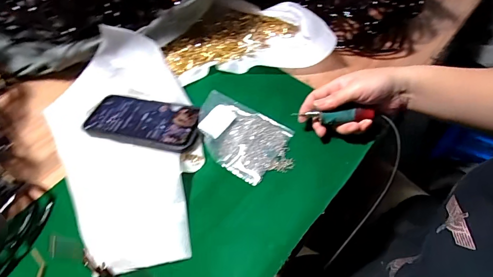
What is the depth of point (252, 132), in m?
0.434
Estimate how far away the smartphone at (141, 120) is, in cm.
46.2
